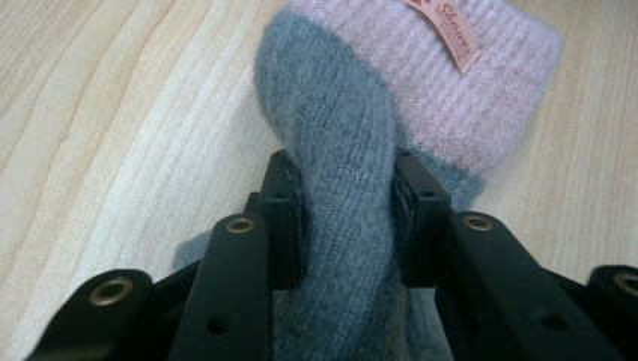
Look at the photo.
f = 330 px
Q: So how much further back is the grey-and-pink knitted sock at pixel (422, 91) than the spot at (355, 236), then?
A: 2.0 centimeters
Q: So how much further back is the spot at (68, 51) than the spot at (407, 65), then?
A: 3.1 centimeters
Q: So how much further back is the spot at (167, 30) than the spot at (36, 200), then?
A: 2.3 centimeters
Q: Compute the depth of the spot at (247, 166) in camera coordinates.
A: 12.1 centimeters
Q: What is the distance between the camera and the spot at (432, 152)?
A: 10.7 centimeters
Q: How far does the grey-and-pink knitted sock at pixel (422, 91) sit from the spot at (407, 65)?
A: 0.9 centimeters
